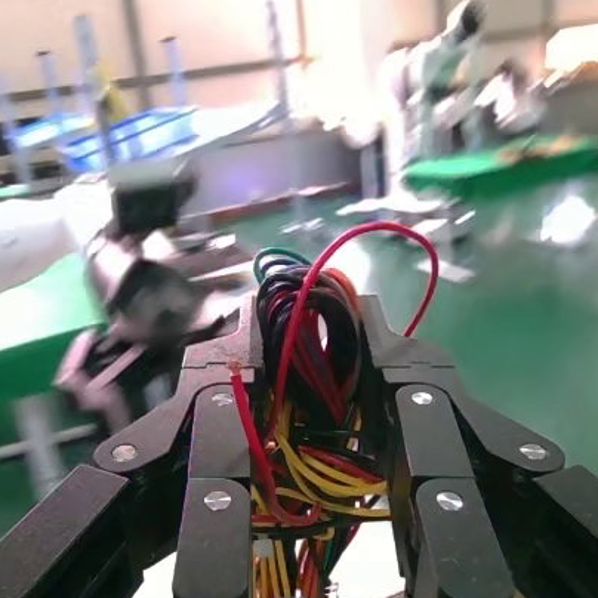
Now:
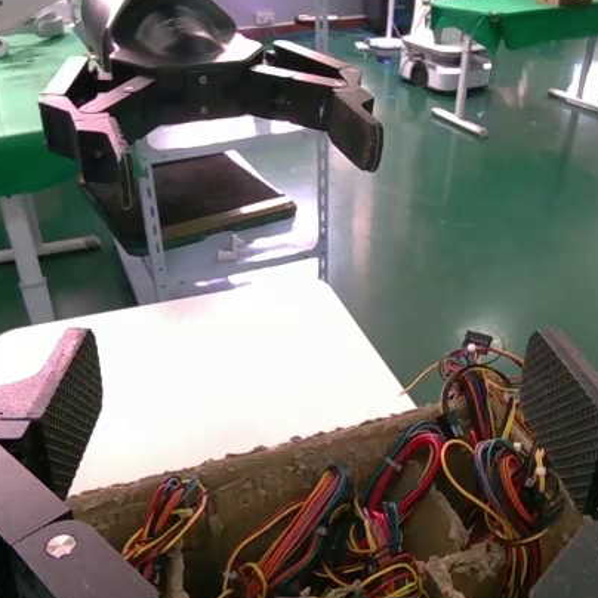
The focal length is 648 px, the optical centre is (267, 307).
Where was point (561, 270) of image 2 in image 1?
[571, 403]
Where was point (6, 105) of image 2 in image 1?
[21, 312]
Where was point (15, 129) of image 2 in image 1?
[33, 335]
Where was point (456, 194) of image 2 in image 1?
[456, 339]
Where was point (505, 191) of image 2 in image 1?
[502, 331]
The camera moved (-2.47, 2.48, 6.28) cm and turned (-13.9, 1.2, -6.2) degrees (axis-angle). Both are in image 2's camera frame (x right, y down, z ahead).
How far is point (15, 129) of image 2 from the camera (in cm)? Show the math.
Match in image 1: (33, 335)
Lens distortion: small
Without the rotation = (33, 335) rotated by (13.9, -1.2, 6.2) degrees = (19, 149)
Disparity in y = 149 - 129 = 20 px
Pixels from centre = 149 - 307 = -158 px
Depth = (focal length * move down - pixels from centre * move ahead) / disparity = (648 * 2.48 - (-158) * 6.28) / 20 = (1607.04 - (-992.24)) / 20 = 2599.28 / 20 = 130.0 cm
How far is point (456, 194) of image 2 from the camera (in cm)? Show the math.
Match in image 1: (456, 339)
Lens distortion: small
Without the rotation = (456, 339) rotated by (13.9, -1.2, 6.2) degrees = (448, 201)
Disparity in x = 448 - 456 = -8 px, too small to triangulate
Depth ~ 283.0 cm
